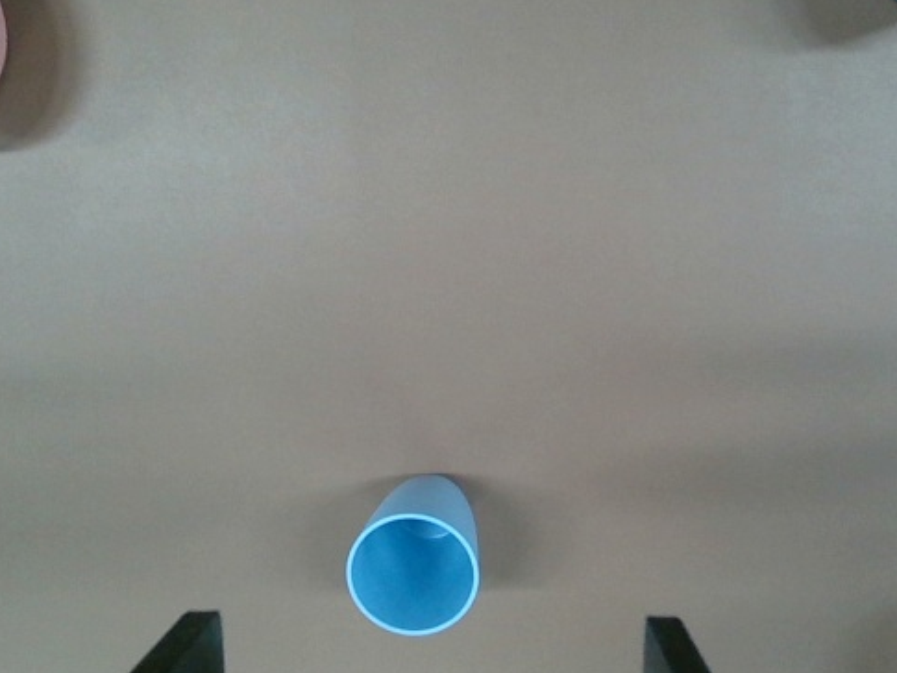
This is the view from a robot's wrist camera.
How far left or right of the fingertips is the cup located at (415, 555)? A rough figure will do. Answer in a sentence.
Answer: I'd say 4 cm left.
Along the approach direction, how far must the gripper still advance to reach the cup located at (415, 555)? A rough figure will do. Tell me briefly.
Answer: Close to 33 cm.
